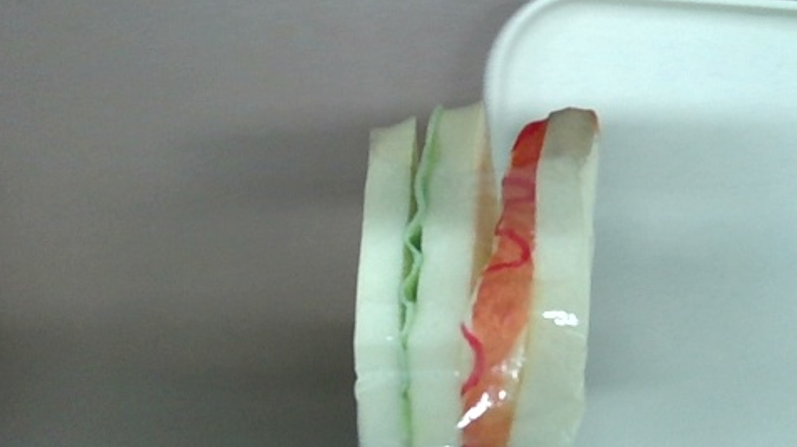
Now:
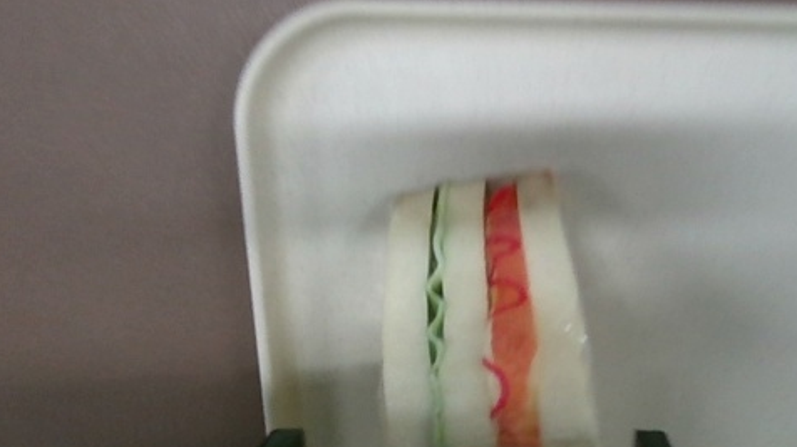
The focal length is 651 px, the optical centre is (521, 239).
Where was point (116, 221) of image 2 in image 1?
[366, 152]
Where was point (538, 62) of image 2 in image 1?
[712, 41]
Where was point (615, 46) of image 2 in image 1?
[771, 30]
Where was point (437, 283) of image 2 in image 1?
moved
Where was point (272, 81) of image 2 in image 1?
[510, 45]
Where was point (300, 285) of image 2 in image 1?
hidden
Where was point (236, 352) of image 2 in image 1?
hidden
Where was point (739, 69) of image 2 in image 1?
out of view
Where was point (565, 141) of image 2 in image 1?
[725, 103]
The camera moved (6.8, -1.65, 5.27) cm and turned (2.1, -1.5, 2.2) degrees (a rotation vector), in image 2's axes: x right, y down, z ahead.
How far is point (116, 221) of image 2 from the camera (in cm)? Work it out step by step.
In image 1: (366, 152)
Lens distortion: small
Corrected for the turn = (366, 152) rotated by (-2.1, 1.5, -2.2) degrees = (382, 182)
Shift in x = 382 - 116 = 266 px
Pixels from centre = 382 - 521 = -139 px
Depth = (focal length · move right - pixels from centre · move ahead) / shift = (651 · 6.8 - (-139) · 5.27) / 266 = (4426.8 - (-732.53)) / 266 = 5159.33 / 266 = 19.4 cm
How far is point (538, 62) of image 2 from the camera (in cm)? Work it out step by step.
In image 1: (712, 41)
Lens distortion: small
Corrected for the turn = (712, 41) rotated by (-2.1, 1.5, -2.2) degrees = (721, 58)
Shift in x = 721 - 538 = 183 px
Pixels from centre = 721 - 521 = 200 px
Depth = (focal length · move right - pixels from centre · move ahead) / shift = (651 · 6.8 - 200 · 5.27) / 183 = (4426.8 - 1054) / 183 = 3372.8 / 183 = 18.4 cm
